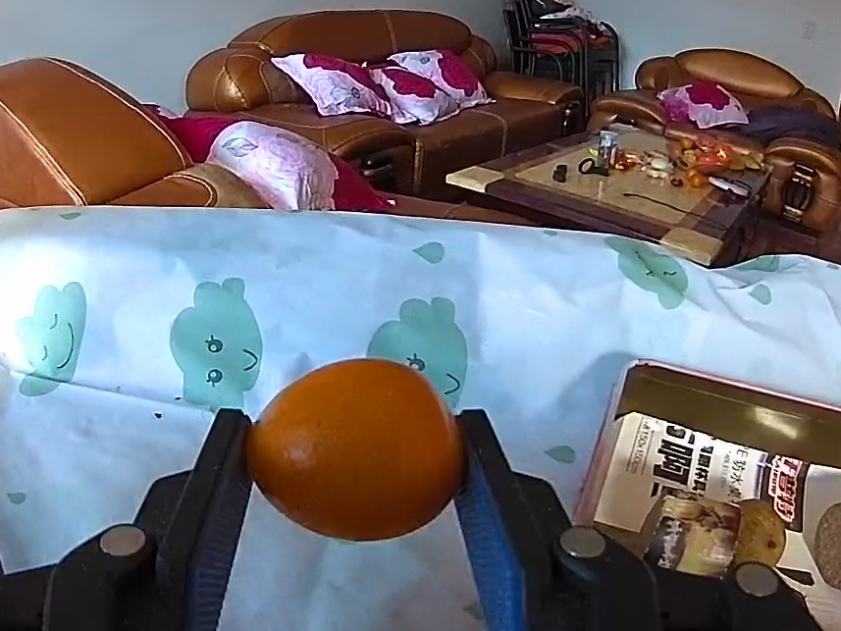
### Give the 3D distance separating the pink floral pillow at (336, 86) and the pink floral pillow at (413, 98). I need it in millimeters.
440

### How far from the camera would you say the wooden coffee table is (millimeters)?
1372

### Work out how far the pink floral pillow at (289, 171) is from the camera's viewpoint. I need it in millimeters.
1304

